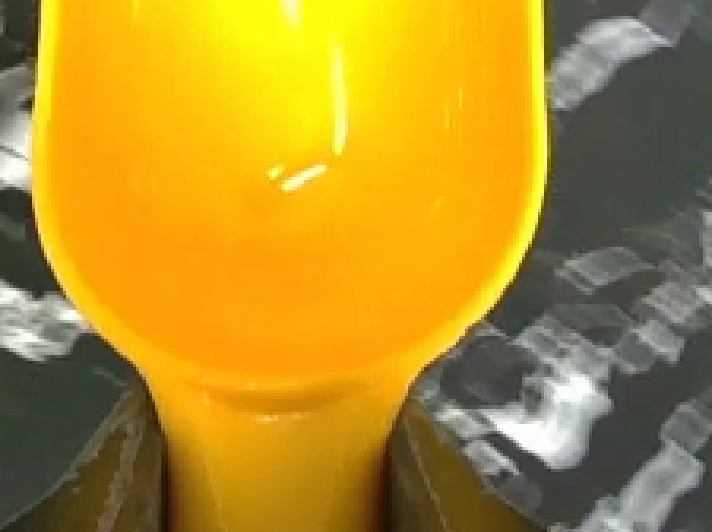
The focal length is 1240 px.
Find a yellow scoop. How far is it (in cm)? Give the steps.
Position in the image: (289, 121)
Edges: (80, 305), (488, 305)
Size in the image = 488 - 80 = 408 px
Physical size ≈ 3.8 cm
Distance = focal length × physical size / size in the image = 1240 × 3.8 / 408 = 11.5 cm
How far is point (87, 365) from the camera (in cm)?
31.6
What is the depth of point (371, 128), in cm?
11.9
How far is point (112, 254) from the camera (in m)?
0.12
